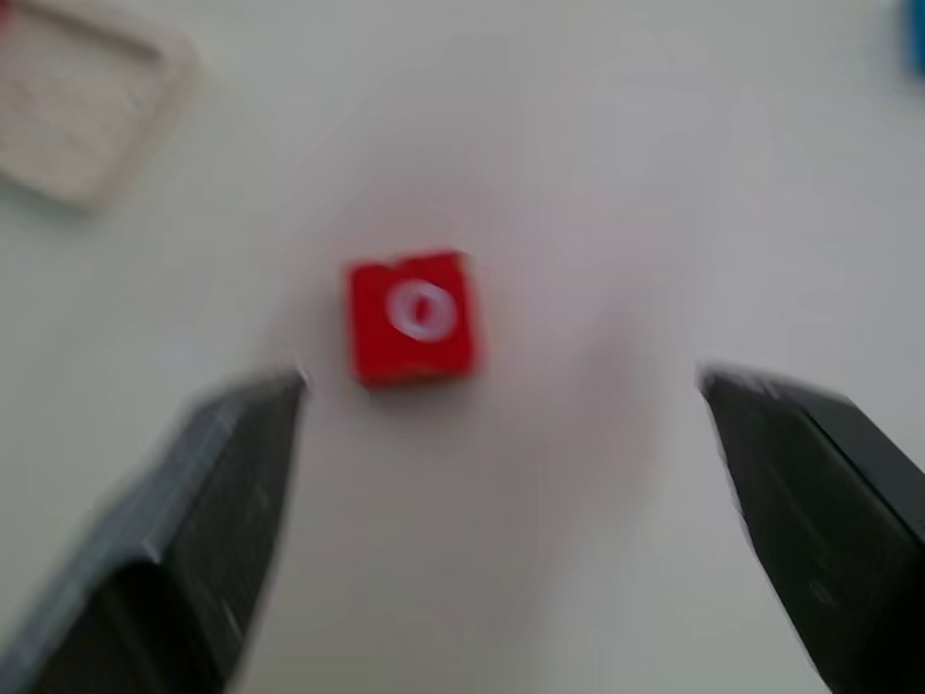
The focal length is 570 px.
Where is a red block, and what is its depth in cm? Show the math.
Location: (414, 318)
Endpoints: (351, 327), (471, 311)
Size in the image = sqrt((471 - 351)^2 + (327 - 311)^2) = 121 px
Real size ≈ 3.0 cm
Depth = focal length * real size / size in the image = 570 * 3.0 / 121 = 14.1 cm
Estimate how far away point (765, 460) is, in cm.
8.0
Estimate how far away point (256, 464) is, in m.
0.074
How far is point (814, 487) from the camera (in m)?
0.069
